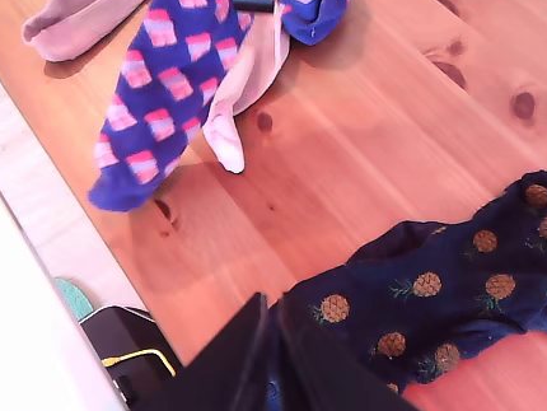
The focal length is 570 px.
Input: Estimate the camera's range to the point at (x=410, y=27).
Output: roughly 453 mm
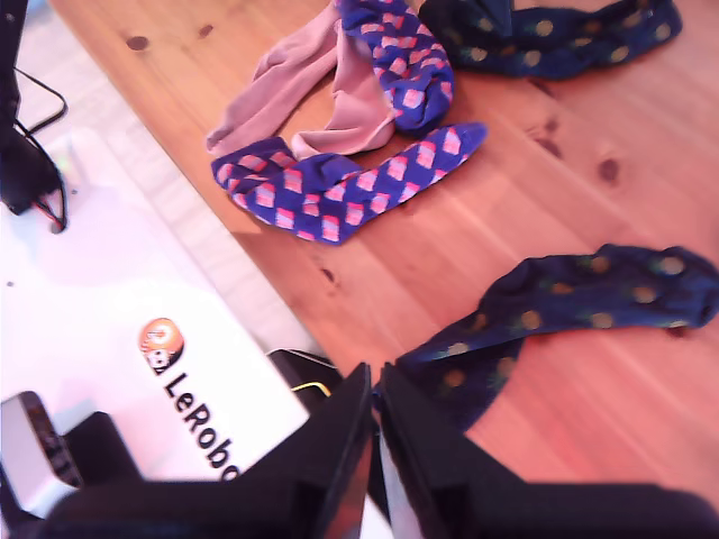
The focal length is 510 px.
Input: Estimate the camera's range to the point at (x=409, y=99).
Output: roughly 465 mm
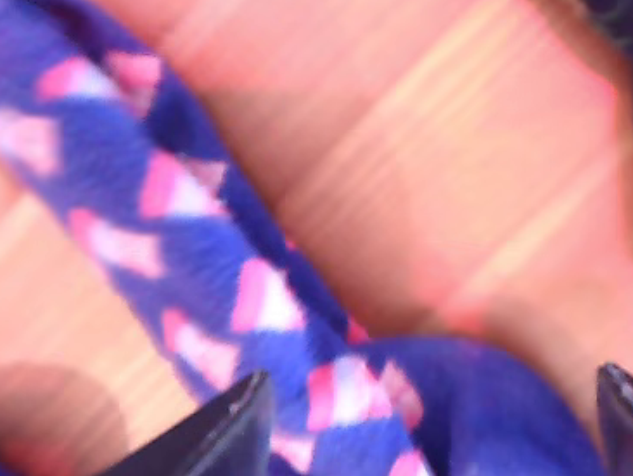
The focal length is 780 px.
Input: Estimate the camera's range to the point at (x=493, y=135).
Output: roughly 181 mm
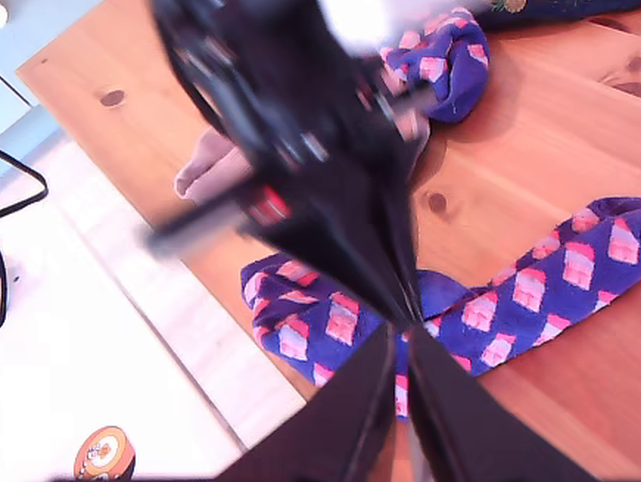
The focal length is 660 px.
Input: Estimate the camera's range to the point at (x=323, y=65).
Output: roughly 257 mm
